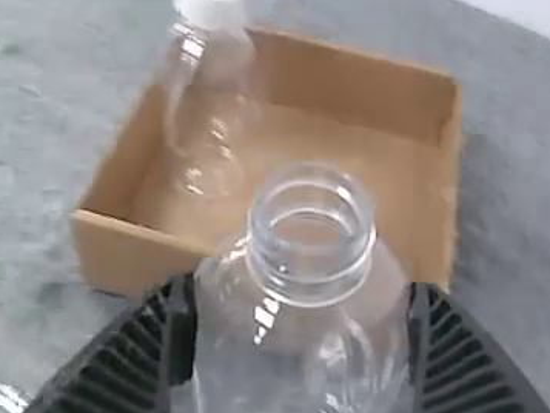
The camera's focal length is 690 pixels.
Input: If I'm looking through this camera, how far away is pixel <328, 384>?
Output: Maybe 0.135 metres.
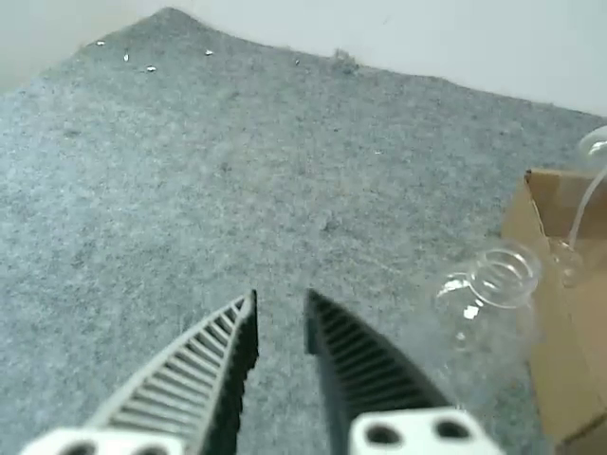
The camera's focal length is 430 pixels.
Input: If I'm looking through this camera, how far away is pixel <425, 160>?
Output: Maybe 0.392 metres.
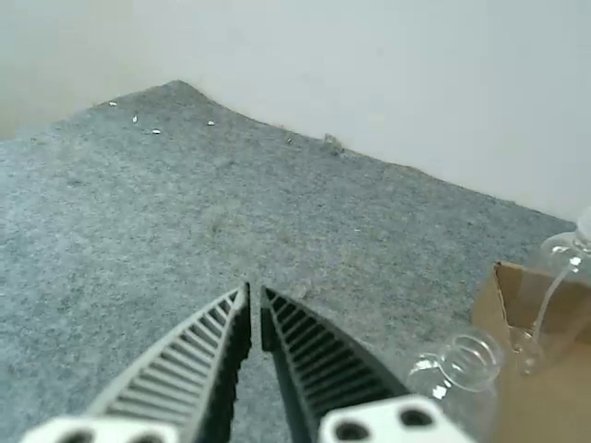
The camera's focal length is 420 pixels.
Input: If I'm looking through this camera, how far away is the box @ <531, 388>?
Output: Maybe 0.286 metres.
